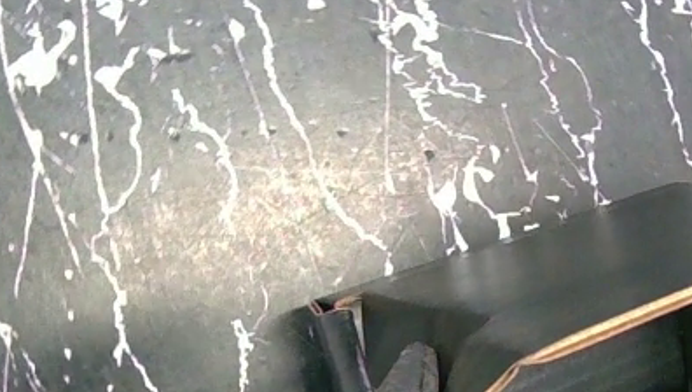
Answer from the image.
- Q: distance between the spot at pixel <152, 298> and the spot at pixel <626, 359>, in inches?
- 5.8in.
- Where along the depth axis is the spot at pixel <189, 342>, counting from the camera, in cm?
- 22.6cm.
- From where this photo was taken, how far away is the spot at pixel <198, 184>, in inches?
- 9.2in.
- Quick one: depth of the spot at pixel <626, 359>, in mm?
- 230mm.
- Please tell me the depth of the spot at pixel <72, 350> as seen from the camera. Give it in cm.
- 21.9cm.
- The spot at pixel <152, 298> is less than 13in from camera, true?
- Yep.
